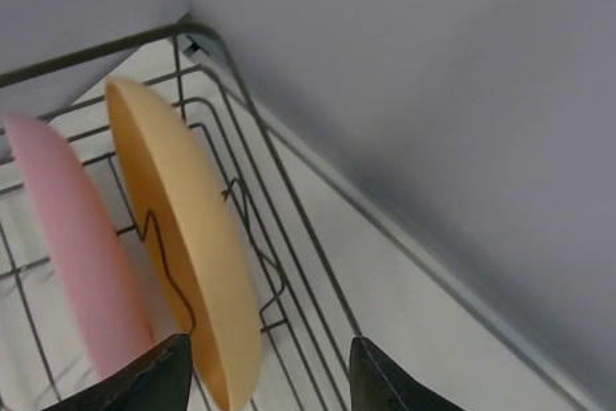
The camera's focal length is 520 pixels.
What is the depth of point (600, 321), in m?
0.37
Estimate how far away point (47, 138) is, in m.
0.23
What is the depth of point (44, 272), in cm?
39.0
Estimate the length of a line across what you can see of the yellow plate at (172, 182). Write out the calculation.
Physical span ≈ 15.5 cm
Edge pixels: (129, 79), (253, 389)
Apparent span = √((253 - 129)² + (389 - 79)²) = 334 px
